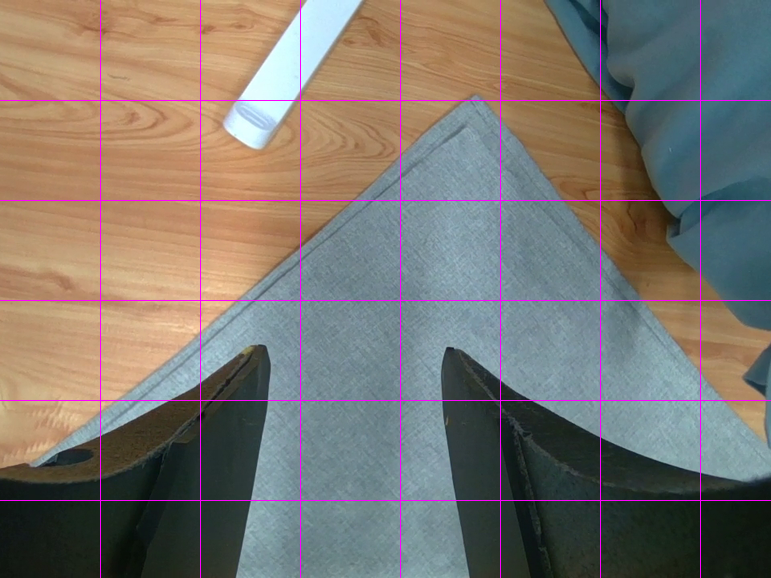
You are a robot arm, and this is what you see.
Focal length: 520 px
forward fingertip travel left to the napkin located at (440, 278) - 169 millimetres
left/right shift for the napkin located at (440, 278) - 59 millimetres to the right
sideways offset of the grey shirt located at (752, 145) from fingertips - 211 millimetres to the right
